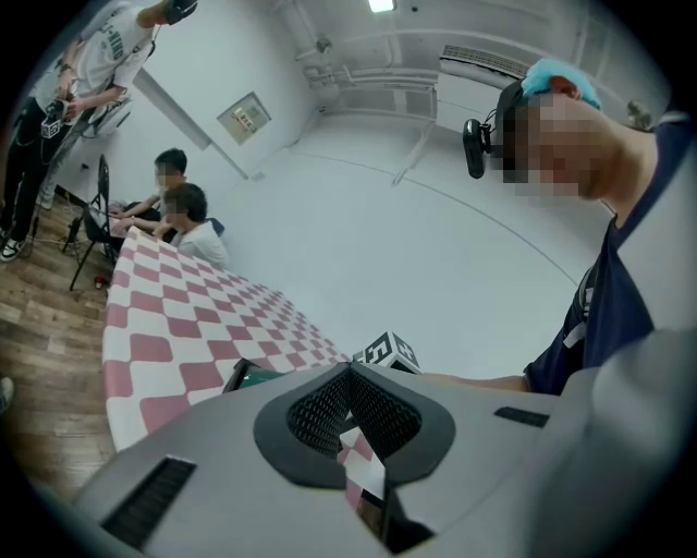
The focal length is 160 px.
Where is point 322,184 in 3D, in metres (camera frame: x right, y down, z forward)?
(-0.241, -0.923, 1.447)

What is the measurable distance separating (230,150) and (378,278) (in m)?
2.278

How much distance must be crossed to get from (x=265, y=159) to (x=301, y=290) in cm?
200.1

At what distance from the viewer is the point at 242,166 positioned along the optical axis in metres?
1.655

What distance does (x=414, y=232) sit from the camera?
1059 mm

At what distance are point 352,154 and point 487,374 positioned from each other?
7.104 ft

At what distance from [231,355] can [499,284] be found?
133.1cm

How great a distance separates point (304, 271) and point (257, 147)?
191.9 cm

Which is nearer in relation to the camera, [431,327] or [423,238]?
[431,327]

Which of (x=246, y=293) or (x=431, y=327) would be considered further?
(x=431, y=327)

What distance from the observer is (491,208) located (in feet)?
3.078

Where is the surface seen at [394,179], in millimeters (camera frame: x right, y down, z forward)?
(391, -845, 1221)

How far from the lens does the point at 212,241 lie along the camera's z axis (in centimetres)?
83.1

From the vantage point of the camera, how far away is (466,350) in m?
0.780

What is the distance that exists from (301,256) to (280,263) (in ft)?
0.658

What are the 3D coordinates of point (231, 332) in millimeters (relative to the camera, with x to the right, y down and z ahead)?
(-347, 157, 418)

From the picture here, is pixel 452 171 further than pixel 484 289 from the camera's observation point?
Yes

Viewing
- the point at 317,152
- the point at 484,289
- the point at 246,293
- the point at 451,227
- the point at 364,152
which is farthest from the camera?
the point at 317,152

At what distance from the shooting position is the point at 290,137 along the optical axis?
184.7cm

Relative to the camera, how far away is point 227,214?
1.779m

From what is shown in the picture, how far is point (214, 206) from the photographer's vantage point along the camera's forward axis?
1694 mm

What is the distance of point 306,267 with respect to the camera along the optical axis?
4.000ft

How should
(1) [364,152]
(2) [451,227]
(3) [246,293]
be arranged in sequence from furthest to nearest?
(1) [364,152] → (2) [451,227] → (3) [246,293]
